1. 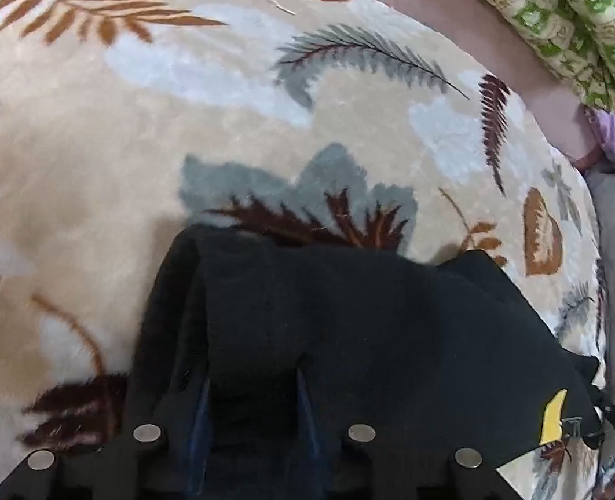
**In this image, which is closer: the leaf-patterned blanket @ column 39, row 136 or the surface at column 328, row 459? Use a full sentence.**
Of the leaf-patterned blanket @ column 39, row 136 and the surface at column 328, row 459, the shallower in depth is the surface at column 328, row 459.

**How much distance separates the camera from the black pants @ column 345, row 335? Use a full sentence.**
The distance from the camera to the black pants @ column 345, row 335 is 146 millimeters.

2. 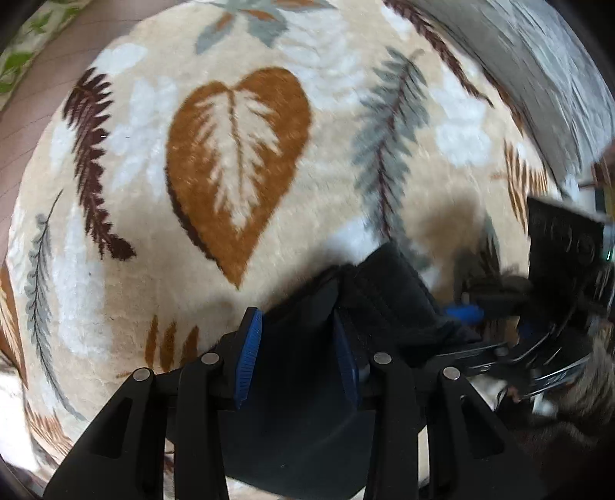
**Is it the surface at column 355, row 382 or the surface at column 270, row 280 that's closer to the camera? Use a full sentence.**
Of the surface at column 355, row 382 and the surface at column 270, row 280, the lower depth value goes to the surface at column 355, row 382.

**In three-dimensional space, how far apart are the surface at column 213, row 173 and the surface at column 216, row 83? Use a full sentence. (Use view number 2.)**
Measured point to point, the surface at column 213, row 173 and the surface at column 216, row 83 are 81 millimeters apart.

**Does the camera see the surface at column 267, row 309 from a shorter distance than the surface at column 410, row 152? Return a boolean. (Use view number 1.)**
true

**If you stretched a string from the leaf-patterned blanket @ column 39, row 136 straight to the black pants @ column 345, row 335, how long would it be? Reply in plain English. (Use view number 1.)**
Straight-line distance, the leaf-patterned blanket @ column 39, row 136 to the black pants @ column 345, row 335: 160 millimeters.

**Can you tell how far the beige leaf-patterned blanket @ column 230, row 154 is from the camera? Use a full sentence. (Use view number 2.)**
The estimated depth of the beige leaf-patterned blanket @ column 230, row 154 from the camera is 151 millimeters.

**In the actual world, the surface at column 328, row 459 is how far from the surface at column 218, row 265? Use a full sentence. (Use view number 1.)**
Going straight from the surface at column 328, row 459 to the surface at column 218, row 265 covers 73 millimeters.

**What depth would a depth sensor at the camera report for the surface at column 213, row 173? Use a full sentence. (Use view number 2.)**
The distance from the camera to the surface at column 213, row 173 is 150 millimeters.

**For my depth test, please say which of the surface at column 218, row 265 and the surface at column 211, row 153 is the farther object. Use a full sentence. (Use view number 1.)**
Between the surface at column 218, row 265 and the surface at column 211, row 153, the one lying at greater depth is the surface at column 211, row 153.

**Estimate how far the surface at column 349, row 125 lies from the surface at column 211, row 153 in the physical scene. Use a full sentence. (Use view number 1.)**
The surface at column 211, row 153 and the surface at column 349, row 125 sit about 101 millimeters from each other.

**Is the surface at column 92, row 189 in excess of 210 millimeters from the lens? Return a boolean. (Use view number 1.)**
false

